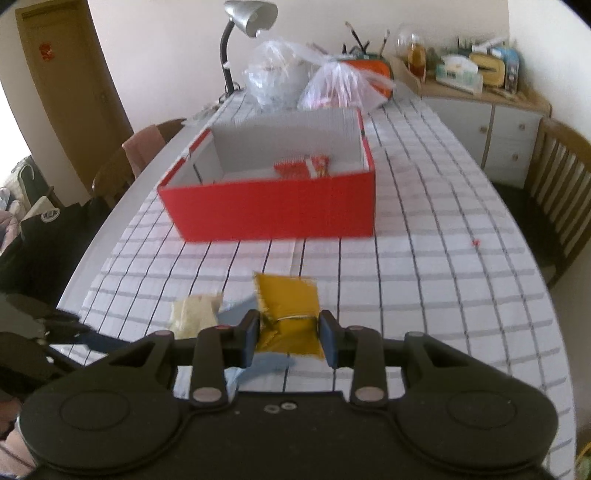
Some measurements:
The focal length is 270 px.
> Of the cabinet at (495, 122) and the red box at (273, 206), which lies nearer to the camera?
The red box
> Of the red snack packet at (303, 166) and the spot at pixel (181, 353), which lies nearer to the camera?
The spot at pixel (181, 353)
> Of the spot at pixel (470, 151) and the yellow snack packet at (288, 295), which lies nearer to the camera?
The yellow snack packet at (288, 295)
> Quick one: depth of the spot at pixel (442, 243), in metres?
0.32 m
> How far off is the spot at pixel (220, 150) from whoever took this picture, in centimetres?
49 cm
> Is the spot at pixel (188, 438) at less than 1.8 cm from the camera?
No
